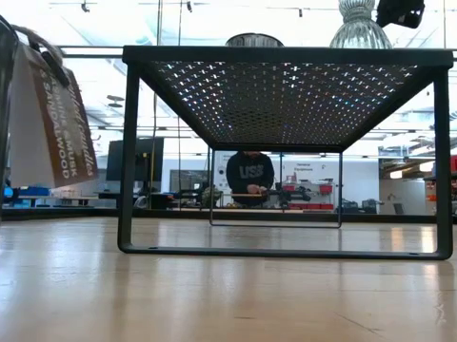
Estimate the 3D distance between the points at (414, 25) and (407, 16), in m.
0.022
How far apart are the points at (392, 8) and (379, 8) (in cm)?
3.6
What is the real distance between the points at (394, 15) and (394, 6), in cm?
1.3
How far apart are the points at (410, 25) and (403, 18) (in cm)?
1.6
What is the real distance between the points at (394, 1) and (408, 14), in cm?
12.1
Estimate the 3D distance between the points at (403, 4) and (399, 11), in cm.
1.1
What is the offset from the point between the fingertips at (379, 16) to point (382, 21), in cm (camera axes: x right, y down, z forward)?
0.6, 0.3, 0.7
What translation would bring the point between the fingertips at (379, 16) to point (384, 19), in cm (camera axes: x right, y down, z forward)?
0.9, 0.0, 0.7
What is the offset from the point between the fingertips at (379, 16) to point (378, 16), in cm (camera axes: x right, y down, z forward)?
0.3, -0.5, 1.1
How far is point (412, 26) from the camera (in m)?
0.474
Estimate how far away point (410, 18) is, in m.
0.479
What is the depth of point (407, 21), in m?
0.480
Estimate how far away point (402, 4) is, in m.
0.405
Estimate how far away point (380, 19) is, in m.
0.403
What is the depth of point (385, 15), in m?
0.403
